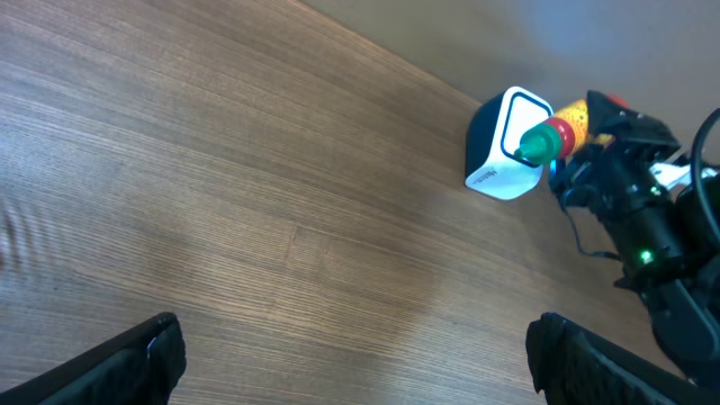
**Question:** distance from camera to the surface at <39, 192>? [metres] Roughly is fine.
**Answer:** 0.29

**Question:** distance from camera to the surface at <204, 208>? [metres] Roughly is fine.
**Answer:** 0.34

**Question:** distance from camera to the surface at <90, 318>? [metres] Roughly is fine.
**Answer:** 0.28

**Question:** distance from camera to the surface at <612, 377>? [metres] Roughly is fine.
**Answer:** 0.07

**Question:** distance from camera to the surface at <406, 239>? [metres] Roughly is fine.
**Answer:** 0.42

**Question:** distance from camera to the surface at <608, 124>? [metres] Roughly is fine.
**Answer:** 0.35

